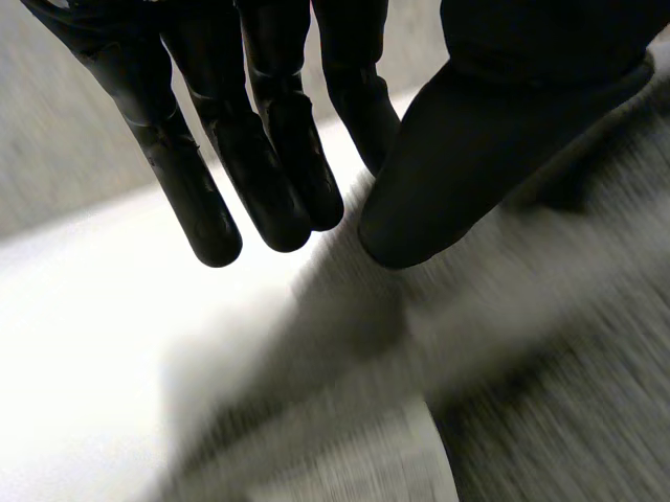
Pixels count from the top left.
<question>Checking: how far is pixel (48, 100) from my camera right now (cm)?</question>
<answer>49.2</answer>
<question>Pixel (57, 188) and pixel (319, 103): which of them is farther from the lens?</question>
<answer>pixel (319, 103)</answer>
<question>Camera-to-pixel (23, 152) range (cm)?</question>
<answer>49.4</answer>
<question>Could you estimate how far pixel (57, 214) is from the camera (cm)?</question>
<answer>52.9</answer>
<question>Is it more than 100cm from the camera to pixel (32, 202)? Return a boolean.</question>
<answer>False</answer>
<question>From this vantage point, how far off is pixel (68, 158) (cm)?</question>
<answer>51.8</answer>
